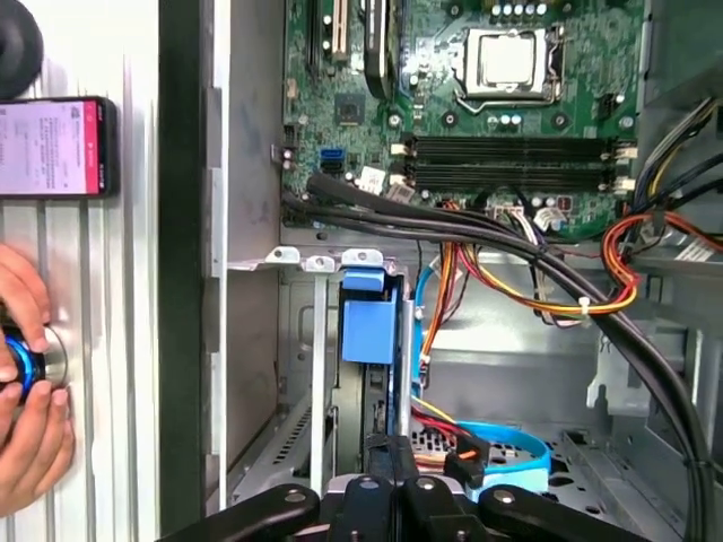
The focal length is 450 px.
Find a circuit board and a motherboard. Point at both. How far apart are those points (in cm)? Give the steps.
Circuit board: at (601, 59), depth ≈ 30.2 cm
Motherboard: at (493, 106), depth ≈ 31.1 cm
Difference in the image plane ≈ 7.8 cm
Depth difference = 31.1 - 30.2 = 0.9 cm
Distance = √(difference in the image plane² + depth difference²) = √(7.8² + 0.9²) = 7.9 cm
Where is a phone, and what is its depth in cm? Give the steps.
Location: (59, 141)
Opposite edges: (59, 98), (59, 198)
Span in the image = 198 - 98 = 100 px
Actual span ≈ 7.9 cm
Depth = focal length × actual span / span in the image = 450 × 7.9 / 100 = 35.5 cm
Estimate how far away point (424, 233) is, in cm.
25.5
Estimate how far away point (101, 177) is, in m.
0.35
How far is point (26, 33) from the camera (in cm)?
36.0
